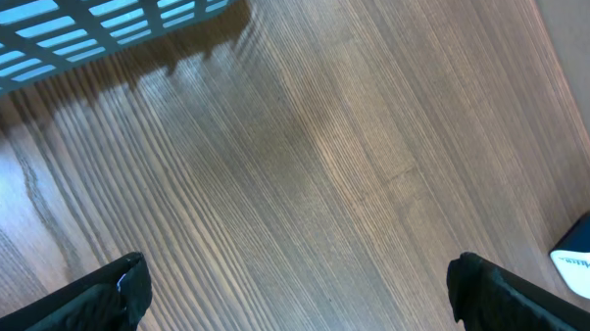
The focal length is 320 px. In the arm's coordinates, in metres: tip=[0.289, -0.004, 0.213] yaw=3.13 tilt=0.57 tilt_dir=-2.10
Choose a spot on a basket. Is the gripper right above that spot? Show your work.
Basket: pixel (62, 22)
Where the gripper would land: (231, 199)
Error right in the picture ≈ -0.103 m
Error up in the picture ≈ 0.111 m
Picture right, in the arm's axes = (cos(yaw), sin(yaw)) = (cos(3.13), sin(3.13)) = (-1.000, 0.012)
Picture up, in the arm's axes = (-sin(yaw), cos(yaw)) = (-0.012, -1.000)
Move = error right × picture right + error up × picture up = -0.103 × (-1.000, 0.012) + 0.111 × (-0.012, -1.000) = (0.102, -0.112) m
Target = tip + move = (0.289, -0.004) + (0.102, -0.112) = (0.391, -0.116) m
Length of the move = √(0.102² + (-0.112)²) = 0.151 m
Lined up (within 0.02 m)? 0.151 ≥ 0.02, so no
